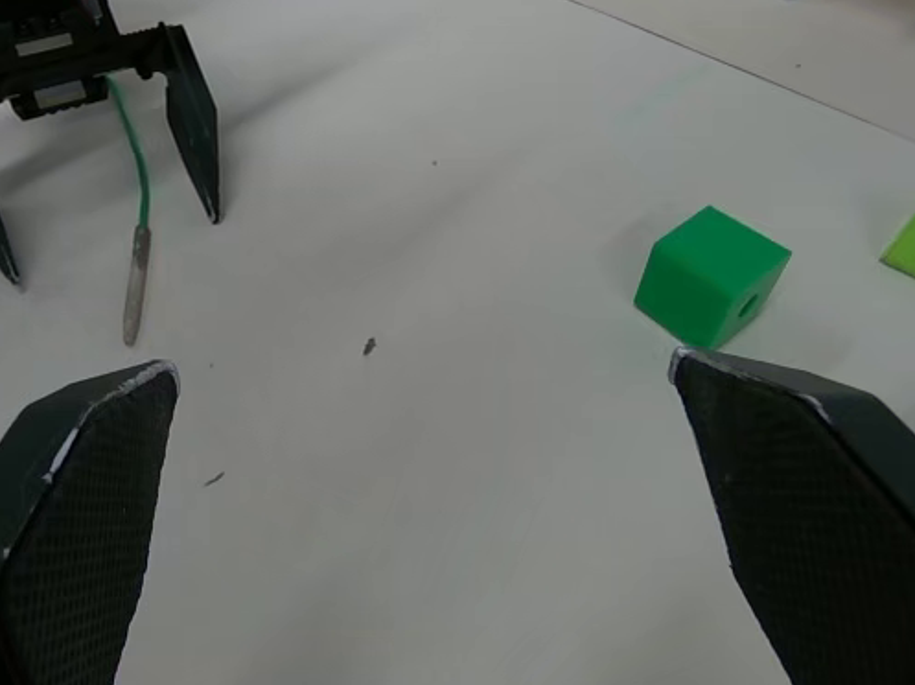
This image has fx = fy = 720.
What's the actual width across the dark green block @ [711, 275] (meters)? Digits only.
0.040
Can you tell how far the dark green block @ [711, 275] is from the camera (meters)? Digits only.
0.215
